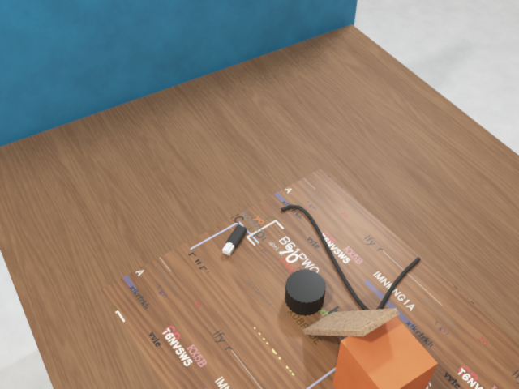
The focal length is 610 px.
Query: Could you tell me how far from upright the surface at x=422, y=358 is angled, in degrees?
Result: 90°
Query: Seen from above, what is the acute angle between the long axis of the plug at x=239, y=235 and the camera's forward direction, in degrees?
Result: 26°
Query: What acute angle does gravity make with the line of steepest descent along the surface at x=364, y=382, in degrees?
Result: 0°
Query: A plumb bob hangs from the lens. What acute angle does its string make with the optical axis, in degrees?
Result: 42°
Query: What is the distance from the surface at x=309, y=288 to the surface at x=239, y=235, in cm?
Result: 13.9 cm
